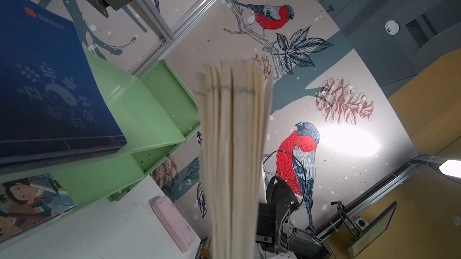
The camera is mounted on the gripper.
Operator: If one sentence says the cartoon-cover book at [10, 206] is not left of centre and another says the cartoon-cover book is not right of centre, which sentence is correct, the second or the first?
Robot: The second
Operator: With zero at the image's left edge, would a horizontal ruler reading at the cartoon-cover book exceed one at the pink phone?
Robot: No
